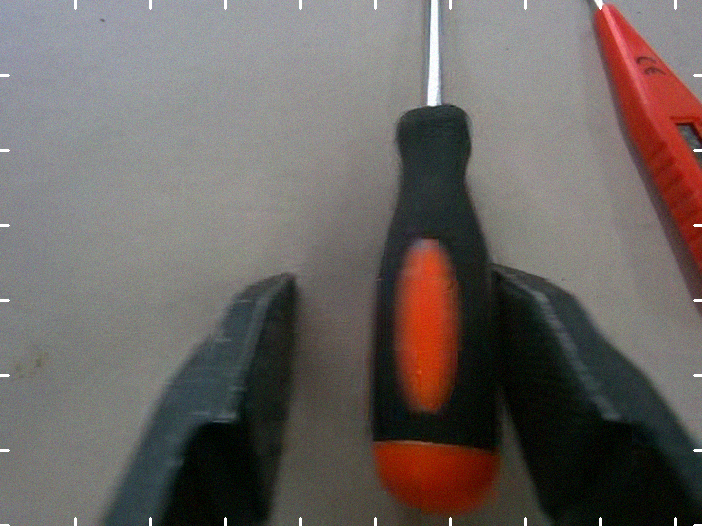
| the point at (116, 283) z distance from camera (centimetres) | 10.1 |
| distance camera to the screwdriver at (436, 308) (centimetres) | 8.1 |
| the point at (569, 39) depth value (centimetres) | 12.9 |
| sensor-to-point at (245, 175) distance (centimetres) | 11.2 |
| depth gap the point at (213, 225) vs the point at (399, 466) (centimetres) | 3.1 |
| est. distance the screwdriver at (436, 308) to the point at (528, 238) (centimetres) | 3.6 |
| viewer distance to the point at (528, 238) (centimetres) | 10.1 |
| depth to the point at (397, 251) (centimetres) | 9.2 |
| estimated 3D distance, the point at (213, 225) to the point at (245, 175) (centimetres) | 1.6 |
